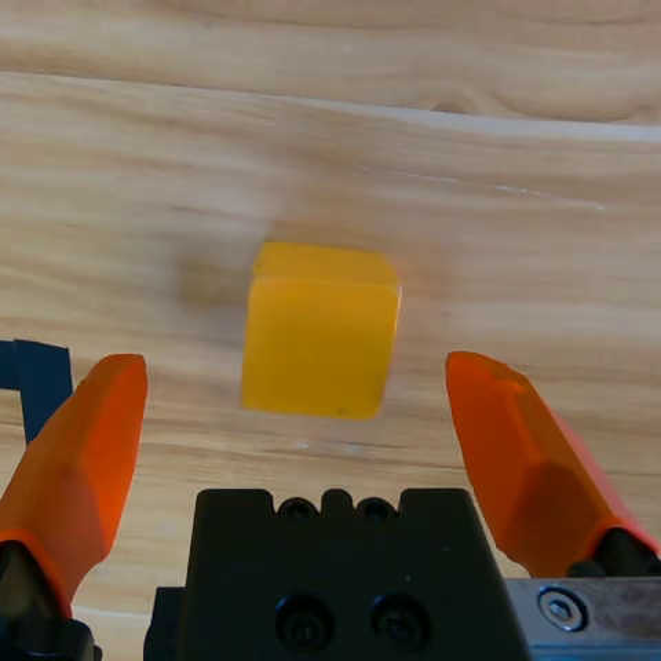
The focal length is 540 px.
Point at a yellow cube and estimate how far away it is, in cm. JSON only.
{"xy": [322, 303], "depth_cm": 13.5}
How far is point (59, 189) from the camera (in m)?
0.17
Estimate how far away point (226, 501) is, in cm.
8.1
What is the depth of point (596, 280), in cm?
17.1
